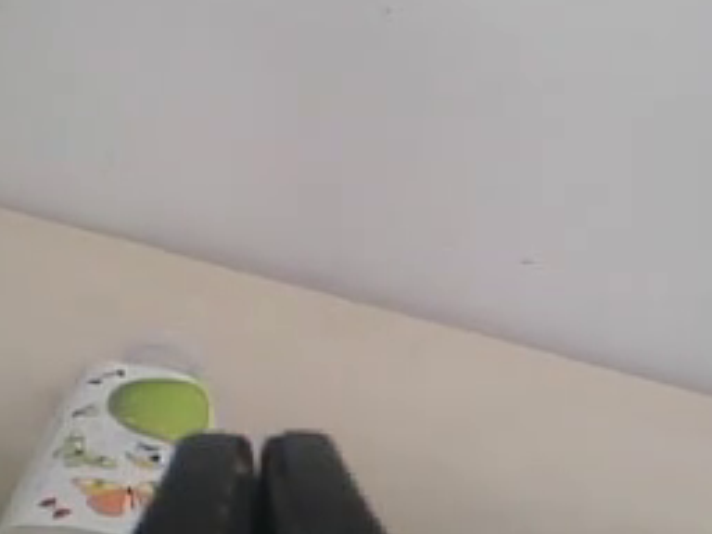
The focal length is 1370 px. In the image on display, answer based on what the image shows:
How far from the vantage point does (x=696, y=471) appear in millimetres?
644

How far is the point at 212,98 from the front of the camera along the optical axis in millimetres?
743

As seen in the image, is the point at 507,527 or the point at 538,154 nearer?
the point at 507,527

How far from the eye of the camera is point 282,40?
71.5 cm

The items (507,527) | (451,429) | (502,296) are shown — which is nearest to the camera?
(507,527)

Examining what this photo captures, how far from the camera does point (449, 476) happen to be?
61.5 cm

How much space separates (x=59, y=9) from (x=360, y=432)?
0.298 meters

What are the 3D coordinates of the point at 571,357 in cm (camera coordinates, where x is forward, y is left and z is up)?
(73.9, -11.2, -4.7)

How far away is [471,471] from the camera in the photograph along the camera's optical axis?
2.038 ft

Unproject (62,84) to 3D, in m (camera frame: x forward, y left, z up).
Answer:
(0.771, 0.168, 0.104)

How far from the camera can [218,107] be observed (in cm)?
74.4

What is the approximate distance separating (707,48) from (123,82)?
31.3cm

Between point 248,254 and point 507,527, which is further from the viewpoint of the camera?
point 248,254

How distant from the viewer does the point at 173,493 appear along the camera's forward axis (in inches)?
4.06

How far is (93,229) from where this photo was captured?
0.802m

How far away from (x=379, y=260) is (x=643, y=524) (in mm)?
215

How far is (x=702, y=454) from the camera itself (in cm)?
65.7

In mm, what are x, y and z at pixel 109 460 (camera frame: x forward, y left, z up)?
(484, 87, -68)

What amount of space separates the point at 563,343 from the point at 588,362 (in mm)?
16

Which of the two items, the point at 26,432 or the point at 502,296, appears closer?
the point at 26,432

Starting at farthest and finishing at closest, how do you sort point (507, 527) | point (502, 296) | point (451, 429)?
point (502, 296)
point (451, 429)
point (507, 527)

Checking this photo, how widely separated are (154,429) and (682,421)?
29.0 cm
